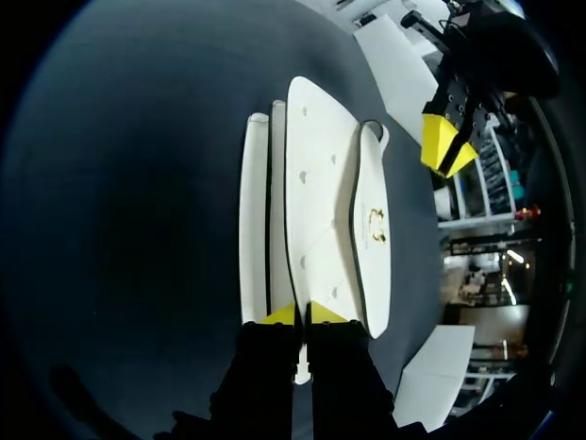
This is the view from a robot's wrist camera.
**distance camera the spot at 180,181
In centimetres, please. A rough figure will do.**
12 cm.

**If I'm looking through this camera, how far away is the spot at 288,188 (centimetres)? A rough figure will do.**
10 cm from the camera.

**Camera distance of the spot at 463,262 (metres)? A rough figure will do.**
It's about 2.51 m away.

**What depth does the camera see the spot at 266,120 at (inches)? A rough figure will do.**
Roughly 7 in.

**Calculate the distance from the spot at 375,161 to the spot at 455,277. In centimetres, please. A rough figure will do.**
That's roughly 389 cm.

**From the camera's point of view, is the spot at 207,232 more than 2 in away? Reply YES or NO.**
YES

